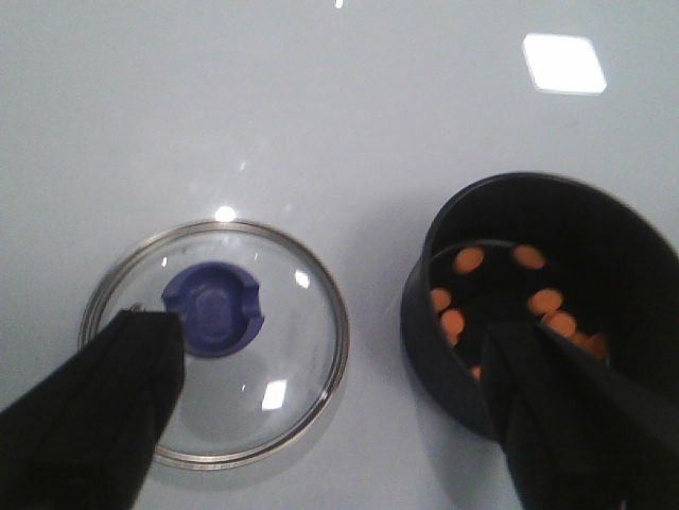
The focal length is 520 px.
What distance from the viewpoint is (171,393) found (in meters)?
0.096

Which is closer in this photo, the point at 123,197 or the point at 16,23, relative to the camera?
the point at 123,197

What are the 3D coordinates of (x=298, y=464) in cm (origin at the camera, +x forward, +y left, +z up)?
(32.3, 2.6, -14.4)

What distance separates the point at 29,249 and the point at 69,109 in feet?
0.407

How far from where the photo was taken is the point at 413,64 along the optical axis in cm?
49.9

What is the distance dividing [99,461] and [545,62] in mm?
552

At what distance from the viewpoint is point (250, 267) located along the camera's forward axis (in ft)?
1.248

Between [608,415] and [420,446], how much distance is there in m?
0.285

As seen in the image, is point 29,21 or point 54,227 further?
point 29,21

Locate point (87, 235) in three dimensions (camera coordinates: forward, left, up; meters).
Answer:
(0.375, 0.181, -0.003)

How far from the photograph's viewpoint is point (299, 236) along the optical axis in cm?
39.8

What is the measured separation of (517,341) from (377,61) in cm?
43.4

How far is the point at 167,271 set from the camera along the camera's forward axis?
14.57 inches

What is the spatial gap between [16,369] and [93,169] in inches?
6.00

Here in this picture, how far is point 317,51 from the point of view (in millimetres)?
490

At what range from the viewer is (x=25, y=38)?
17.77 inches

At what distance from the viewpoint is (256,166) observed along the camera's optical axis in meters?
0.422

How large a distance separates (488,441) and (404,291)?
0.366 feet

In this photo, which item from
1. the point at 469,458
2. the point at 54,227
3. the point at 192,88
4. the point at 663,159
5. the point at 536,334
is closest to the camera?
the point at 536,334

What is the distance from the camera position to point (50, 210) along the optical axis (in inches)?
14.96

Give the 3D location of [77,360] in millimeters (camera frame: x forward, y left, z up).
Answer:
(88, 44, -22)

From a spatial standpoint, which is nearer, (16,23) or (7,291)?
(7,291)

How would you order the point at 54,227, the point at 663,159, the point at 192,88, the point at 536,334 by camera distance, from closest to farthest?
the point at 536,334, the point at 54,227, the point at 192,88, the point at 663,159
